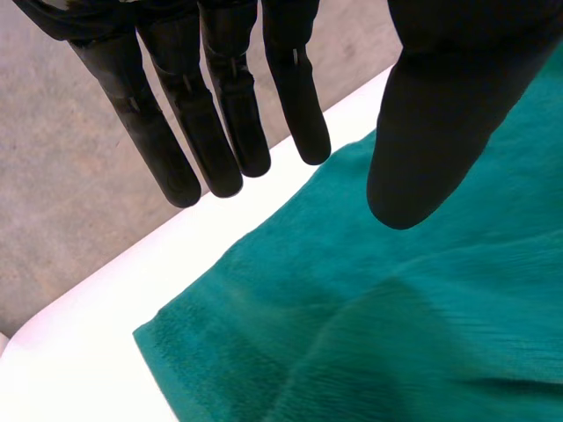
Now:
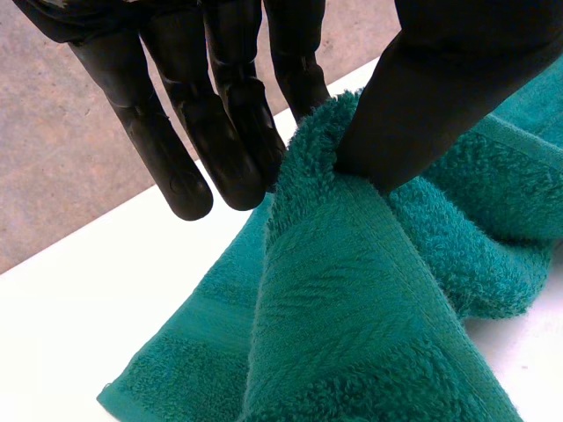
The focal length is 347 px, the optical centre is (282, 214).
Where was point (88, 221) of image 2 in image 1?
[125, 248]
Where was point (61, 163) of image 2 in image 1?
[96, 194]
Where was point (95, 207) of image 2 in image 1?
[131, 234]
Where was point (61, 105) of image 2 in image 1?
[93, 139]
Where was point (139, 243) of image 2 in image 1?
[170, 269]
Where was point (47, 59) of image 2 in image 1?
[79, 97]
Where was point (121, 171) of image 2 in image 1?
[153, 197]
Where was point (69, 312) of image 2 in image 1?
[105, 342]
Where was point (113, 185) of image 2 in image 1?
[147, 211]
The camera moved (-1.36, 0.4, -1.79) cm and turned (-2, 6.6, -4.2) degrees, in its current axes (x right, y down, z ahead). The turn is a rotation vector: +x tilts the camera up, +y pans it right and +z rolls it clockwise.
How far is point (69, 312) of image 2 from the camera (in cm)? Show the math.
Match in image 1: (105, 342)
Lens distortion: small
Without the rotation = (105, 342) rotated by (2, -6.6, 4.2) degrees = (45, 321)
Disparity in x = 45 - 69 = -24 px
Pixels from centre = 45 - 282 = -237 px
Depth = (focal length * move right - pixels from centre * move ahead) / disparity = (347 * (-1.36) - (-237) * (-1.79)) / (-24) = (-471.92 - 424.23) / (-24) = -896.15 / (-24) = 37.3 cm
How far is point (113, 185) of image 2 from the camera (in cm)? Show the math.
Match in image 1: (147, 211)
Lens distortion: small
Without the rotation = (147, 211) rotated by (2, -6.6, 4.2) degrees = (99, 186)
Disparity in x = 99 - 113 = -14 px
Pixels from centre = 99 - 282 = -183 px
Depth = (focal length * move right - pixels from centre * move ahead) / disparity = (347 * (-1.36) - (-183) * (-1.79)) / (-14) = (-471.92 - 327.57) / (-14) = -799.49 / (-14) = 57.1 cm
